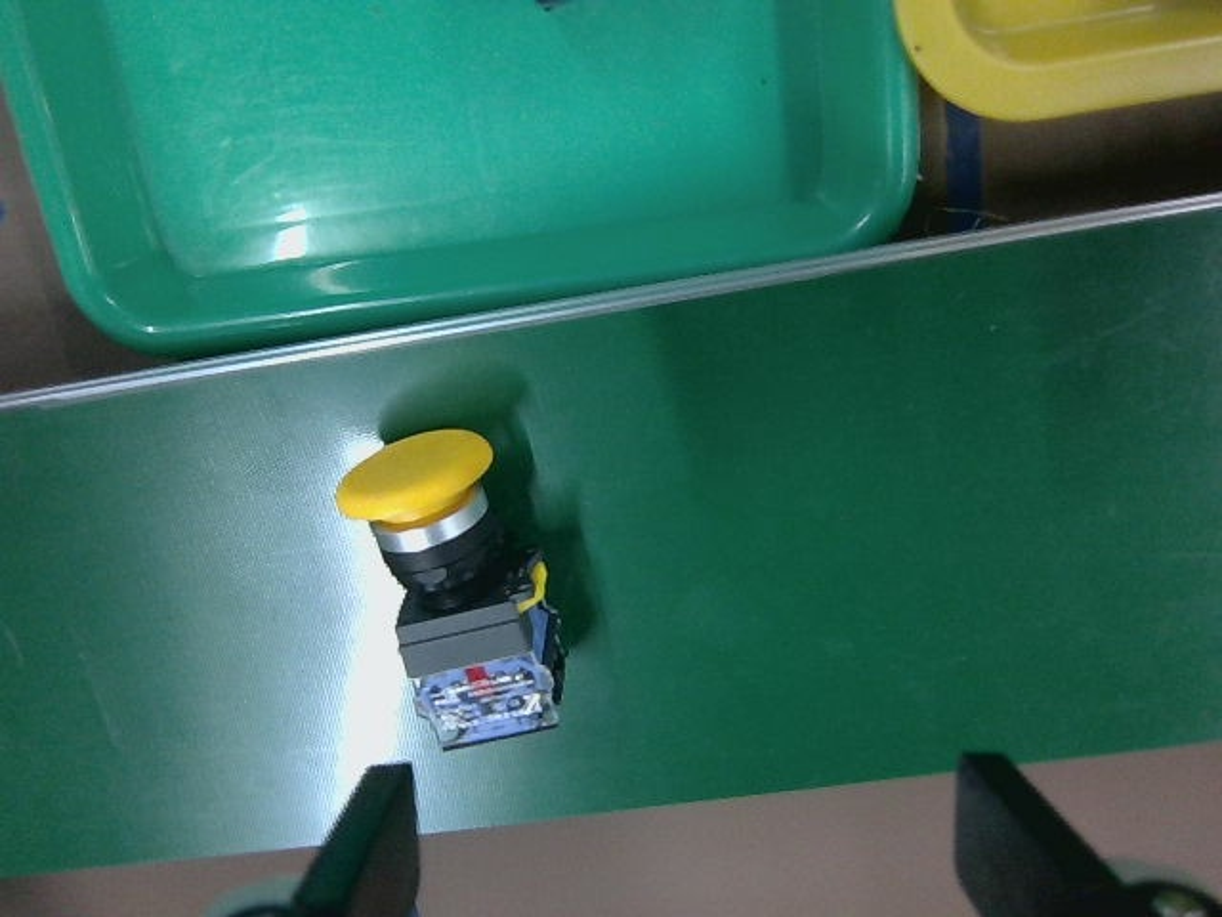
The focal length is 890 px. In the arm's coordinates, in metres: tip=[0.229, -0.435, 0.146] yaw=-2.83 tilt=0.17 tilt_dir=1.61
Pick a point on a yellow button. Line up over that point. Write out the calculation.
Yellow button: pixel (417, 478)
Where the gripper would land: (672, 586)
Gap right in the image ≈ -0.058 m
Gap up in the image ≈ 0.041 m
Image right, in the arm's axes = (cos(yaw), sin(yaw)) = (cos(-2.83), sin(-2.83)) = (-0.952, -0.307)
Image up, in the arm's axes = (-sin(yaw), cos(yaw)) = (0.307, -0.952)
Move = gap right × image right + gap up × image up = -0.058 × (-0.952, -0.307) + 0.041 × (0.307, -0.952) = (0.068, -0.021) m
Goal = tip + move = (0.229, -0.435) + (0.068, -0.021) = (0.297, -0.456) m
Length of the move = √(0.068² + (-0.021)²) = 0.071 m
Lined up to begin with (within 0.02 m)? 0.071 ≥ 0.02, so no
